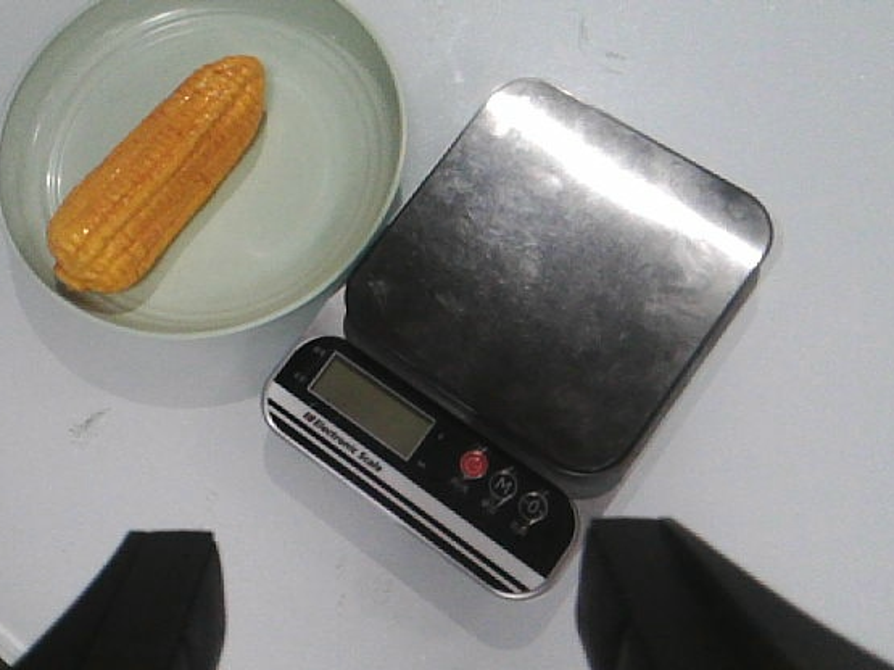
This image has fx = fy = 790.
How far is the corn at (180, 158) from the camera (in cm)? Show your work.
Physical size ≈ 13.1 cm
Edge pixels: (60, 280), (263, 76)
Apparent size = √((263 − 60)² + (280 − 76)²) = 288 px
Depth = focal length × physical size ÷ apparent size = 790 × 13.1 ÷ 288 = 35.9 cm
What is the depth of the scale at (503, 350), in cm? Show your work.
Physical size ≈ 19.3 cm
Edge pixels: (388, 512), (653, 141)
Apparent size = √((653 − 388)² + (512 − 141)²) = 456 px
Depth = focal length × physical size ÷ apparent size = 790 × 19.3 ÷ 456 = 33.4 cm
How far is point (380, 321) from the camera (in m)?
0.331
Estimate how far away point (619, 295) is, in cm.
32.4
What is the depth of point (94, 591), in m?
0.101
